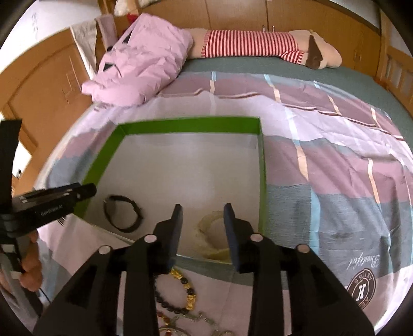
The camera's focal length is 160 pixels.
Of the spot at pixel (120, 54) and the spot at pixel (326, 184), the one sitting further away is the spot at pixel (120, 54).
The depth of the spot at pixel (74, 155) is 39 centimeters.
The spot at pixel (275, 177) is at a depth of 24 centimeters.
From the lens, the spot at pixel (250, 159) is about 27 centimeters away.
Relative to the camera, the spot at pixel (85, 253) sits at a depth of 20 centimeters.
